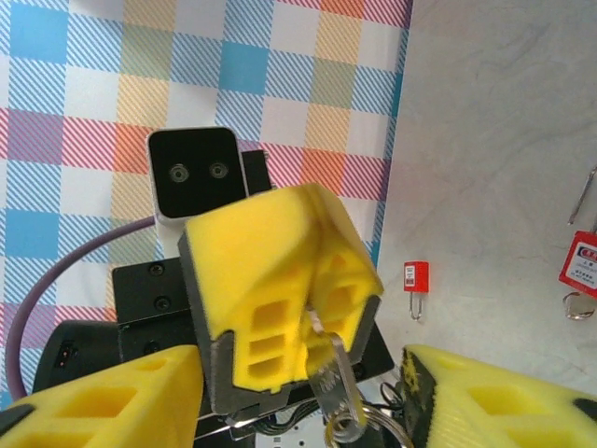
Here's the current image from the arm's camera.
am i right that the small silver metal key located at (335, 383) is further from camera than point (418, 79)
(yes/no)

no

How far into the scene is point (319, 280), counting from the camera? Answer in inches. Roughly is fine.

3 in from the camera.

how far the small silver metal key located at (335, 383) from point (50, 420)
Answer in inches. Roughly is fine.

~2 in

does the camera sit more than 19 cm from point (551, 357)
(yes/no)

yes

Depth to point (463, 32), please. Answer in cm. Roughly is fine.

Roughly 51 cm from the viewpoint.

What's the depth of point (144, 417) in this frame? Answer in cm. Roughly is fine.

I'd estimate 6 cm.

